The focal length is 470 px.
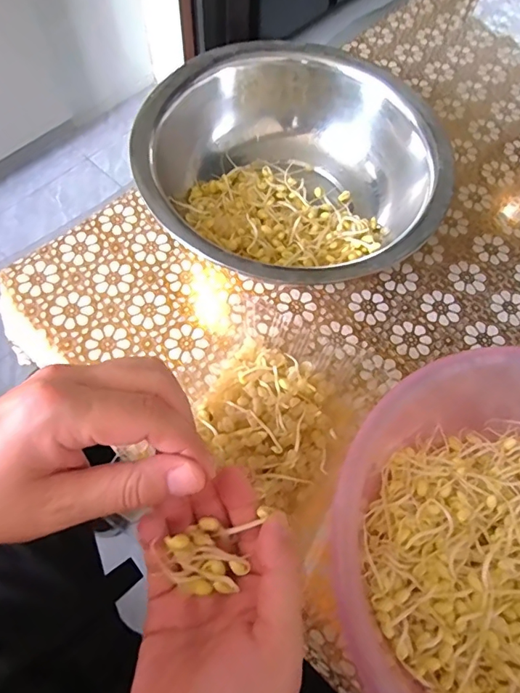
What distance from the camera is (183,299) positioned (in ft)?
1.495

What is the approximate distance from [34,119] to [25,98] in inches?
2.34

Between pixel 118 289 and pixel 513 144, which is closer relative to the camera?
pixel 118 289

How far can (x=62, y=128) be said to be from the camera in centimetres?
143.3

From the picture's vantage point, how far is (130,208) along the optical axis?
0.499 meters

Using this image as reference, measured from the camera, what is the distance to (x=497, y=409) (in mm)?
424

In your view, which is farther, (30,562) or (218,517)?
(30,562)

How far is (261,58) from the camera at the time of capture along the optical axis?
0.476m

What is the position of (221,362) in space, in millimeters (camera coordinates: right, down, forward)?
(-36, 14, 429)

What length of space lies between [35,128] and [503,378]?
1453mm

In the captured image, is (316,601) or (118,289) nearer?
(316,601)

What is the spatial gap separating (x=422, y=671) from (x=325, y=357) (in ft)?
0.810

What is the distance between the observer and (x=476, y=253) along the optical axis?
1.645 feet

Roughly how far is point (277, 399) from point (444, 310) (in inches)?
7.98

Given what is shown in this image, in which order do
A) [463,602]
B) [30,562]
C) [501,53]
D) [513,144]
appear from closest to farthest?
1. [463,602]
2. [30,562]
3. [513,144]
4. [501,53]

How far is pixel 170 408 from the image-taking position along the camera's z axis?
0.235m

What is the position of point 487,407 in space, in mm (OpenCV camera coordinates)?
(205, 55, 423)

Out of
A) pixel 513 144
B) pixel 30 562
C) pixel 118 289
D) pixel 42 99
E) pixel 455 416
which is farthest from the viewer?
pixel 42 99

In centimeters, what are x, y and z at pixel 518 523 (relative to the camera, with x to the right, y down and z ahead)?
(19.3, 13.2, 34.9)

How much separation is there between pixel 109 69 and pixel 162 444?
5.050 feet

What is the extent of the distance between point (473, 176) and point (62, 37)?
125.2cm

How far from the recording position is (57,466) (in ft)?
0.714

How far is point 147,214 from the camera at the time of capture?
1.627 ft
